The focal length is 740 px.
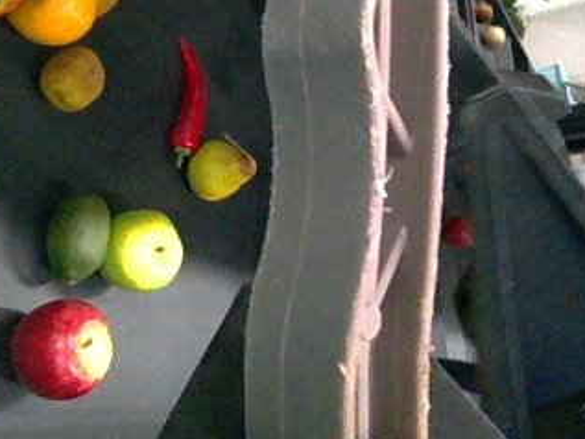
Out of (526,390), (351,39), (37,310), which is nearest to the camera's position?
(351,39)

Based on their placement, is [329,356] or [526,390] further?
[526,390]

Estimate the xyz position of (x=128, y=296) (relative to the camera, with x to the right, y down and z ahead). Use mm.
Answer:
(-162, 75, 726)

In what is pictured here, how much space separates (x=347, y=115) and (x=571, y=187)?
101 millimetres

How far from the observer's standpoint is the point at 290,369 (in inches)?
2.56

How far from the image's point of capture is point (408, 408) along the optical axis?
0.070m

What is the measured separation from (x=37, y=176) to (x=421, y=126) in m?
0.620

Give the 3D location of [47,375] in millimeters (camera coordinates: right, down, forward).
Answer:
(-191, 121, 571)

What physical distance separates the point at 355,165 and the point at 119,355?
0.675 meters

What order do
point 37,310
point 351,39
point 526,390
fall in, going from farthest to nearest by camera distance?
point 37,310 → point 526,390 → point 351,39

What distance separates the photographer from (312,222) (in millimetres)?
66

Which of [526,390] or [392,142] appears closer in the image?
[392,142]

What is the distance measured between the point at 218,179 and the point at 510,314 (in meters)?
0.691

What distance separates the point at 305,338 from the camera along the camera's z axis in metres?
0.065

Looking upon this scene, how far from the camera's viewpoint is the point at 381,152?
6.5cm

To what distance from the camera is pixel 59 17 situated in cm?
61.6

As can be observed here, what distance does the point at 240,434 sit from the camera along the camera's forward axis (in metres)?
0.072

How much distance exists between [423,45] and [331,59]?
0.011 meters

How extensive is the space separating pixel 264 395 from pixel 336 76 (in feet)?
0.094

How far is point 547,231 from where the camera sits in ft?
0.507

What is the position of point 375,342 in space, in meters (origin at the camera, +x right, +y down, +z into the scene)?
(0.008, 0.011, 0.070)

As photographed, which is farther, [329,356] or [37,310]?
[37,310]

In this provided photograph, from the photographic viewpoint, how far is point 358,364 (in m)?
0.065
